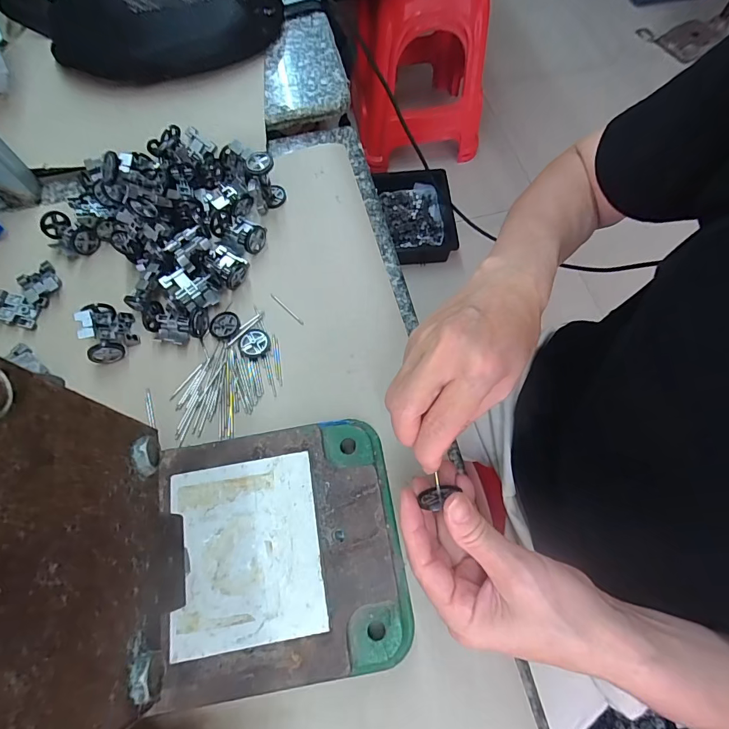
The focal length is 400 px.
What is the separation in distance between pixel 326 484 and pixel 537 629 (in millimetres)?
145

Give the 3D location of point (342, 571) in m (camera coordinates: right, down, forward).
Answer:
(-0.014, 0.132, 0.257)

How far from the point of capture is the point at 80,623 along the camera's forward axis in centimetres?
8.5

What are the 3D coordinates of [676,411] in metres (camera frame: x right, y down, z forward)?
(0.221, 0.033, 0.285)

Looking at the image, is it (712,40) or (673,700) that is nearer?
(673,700)

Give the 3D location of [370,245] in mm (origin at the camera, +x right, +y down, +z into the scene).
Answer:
(6, -119, 403)

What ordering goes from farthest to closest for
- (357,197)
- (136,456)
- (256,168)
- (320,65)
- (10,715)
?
(320,65)
(357,197)
(256,168)
(136,456)
(10,715)

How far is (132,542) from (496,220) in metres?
1.361

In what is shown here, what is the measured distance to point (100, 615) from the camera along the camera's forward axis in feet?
0.300

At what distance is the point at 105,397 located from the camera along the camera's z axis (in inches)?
13.61

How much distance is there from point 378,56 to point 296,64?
769 millimetres

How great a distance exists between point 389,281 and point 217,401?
19.2 centimetres

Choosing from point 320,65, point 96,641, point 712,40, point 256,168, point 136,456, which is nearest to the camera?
point 96,641

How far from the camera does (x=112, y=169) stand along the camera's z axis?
0.337m

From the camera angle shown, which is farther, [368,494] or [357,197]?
[357,197]

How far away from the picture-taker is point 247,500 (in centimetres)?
26.4

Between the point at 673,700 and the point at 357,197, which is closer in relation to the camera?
the point at 673,700

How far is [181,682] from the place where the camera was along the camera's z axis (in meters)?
0.235

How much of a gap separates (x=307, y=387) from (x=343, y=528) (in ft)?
0.412

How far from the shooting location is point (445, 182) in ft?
4.158

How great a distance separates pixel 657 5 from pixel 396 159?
131.6 cm

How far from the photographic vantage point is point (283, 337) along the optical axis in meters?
0.366

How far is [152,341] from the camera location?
0.363 m
